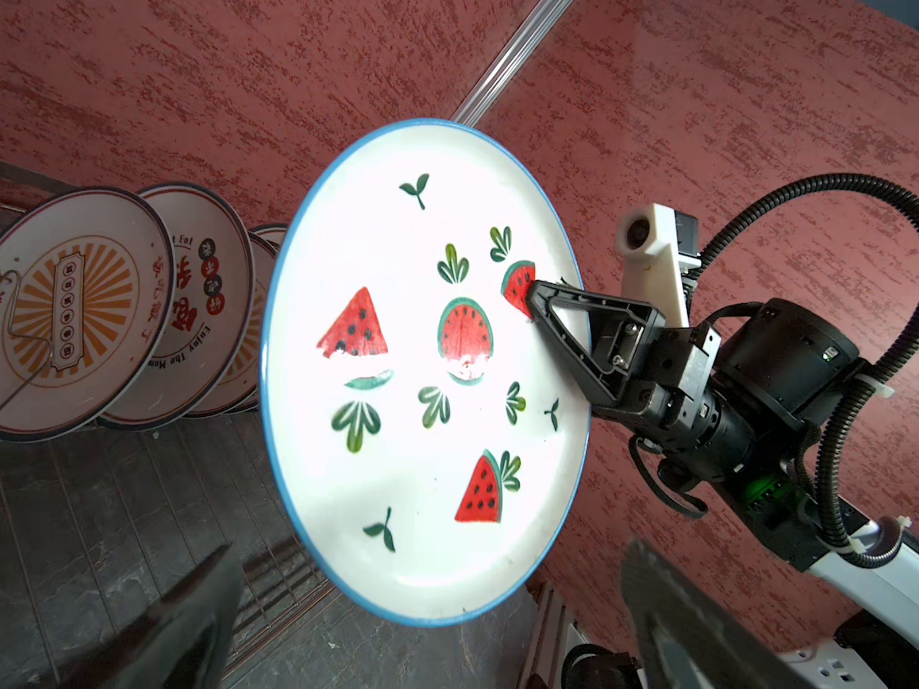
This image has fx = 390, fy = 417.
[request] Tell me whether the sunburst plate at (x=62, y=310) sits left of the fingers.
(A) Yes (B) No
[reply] A
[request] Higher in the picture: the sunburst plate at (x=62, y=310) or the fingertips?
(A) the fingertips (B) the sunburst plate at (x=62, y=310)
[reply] B
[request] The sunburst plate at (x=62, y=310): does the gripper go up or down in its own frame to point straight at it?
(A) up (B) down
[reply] B
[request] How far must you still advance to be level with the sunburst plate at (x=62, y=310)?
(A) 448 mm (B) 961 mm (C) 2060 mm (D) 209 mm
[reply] D
